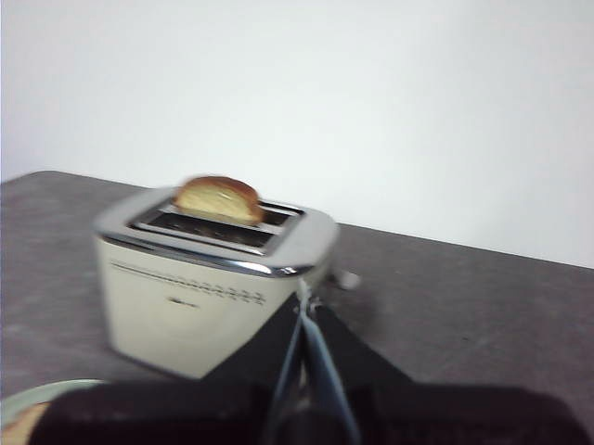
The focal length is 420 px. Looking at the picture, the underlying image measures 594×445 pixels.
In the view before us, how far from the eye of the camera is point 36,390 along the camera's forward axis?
0.449 meters

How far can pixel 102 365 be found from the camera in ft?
1.628

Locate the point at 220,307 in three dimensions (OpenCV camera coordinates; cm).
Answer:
(-8.2, 8.5, 41.0)

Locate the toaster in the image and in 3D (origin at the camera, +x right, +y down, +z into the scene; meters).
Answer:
(200,279), at (-0.100, 0.056, 0.402)

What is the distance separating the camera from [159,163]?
93.5 centimetres

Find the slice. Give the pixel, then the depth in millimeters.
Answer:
(218, 198), 456 millimeters

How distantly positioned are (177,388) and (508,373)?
570 mm

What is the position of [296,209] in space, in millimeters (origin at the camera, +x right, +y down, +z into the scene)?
(-9, -15, 501)

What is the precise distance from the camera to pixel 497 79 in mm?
680

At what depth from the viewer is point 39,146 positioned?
100.6 centimetres

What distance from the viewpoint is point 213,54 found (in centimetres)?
79.7

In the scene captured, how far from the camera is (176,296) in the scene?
1.378 feet

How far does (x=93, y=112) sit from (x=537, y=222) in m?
0.932

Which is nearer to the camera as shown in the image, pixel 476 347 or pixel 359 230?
pixel 476 347

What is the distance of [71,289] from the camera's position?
62.1 centimetres

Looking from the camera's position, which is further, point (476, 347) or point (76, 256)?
point (76, 256)

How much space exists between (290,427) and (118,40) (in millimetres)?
924

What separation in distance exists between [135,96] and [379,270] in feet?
2.021

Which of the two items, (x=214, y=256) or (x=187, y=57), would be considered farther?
(x=187, y=57)
